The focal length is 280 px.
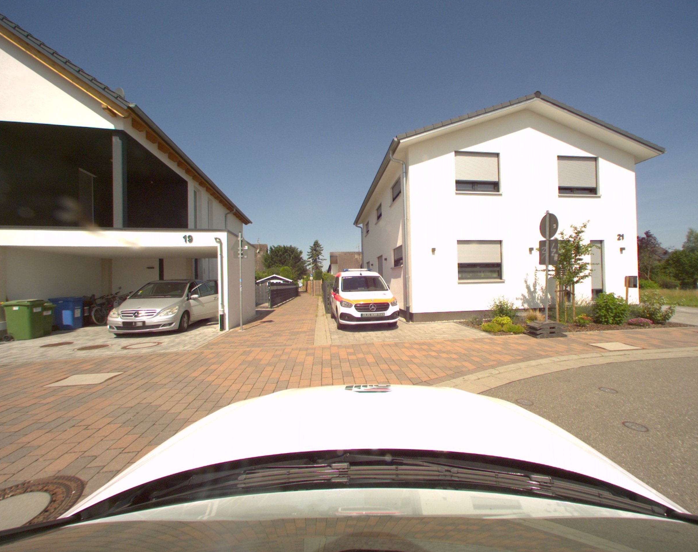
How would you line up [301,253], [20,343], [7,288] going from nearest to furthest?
1. [20,343]
2. [7,288]
3. [301,253]

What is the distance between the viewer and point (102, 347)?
6.66 meters

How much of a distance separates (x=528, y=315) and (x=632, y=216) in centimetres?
636

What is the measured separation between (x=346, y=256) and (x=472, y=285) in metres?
51.0

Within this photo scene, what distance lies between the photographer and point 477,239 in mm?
9419

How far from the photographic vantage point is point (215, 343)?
6.67 meters

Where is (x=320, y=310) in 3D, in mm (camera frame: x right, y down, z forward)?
(-1501, 1826, 15257)

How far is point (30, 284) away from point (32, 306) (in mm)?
1538

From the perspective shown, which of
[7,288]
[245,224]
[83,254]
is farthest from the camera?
[245,224]

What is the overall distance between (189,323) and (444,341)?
25.2ft

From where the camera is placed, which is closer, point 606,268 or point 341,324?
point 341,324

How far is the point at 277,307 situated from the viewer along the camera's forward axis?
16.6 metres

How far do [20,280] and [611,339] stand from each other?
16025 mm

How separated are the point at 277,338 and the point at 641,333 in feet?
29.7

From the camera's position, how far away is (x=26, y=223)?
356 inches

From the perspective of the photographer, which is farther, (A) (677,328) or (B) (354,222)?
(B) (354,222)

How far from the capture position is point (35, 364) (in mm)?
5530

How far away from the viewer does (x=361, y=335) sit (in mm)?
7343

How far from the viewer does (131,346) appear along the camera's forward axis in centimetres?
679

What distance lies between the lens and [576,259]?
314 inches

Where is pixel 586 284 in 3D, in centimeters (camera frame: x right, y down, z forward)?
(865, 30, 972)

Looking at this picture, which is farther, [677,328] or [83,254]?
[83,254]

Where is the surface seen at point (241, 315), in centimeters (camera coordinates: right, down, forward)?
(-386, 138, 1033)
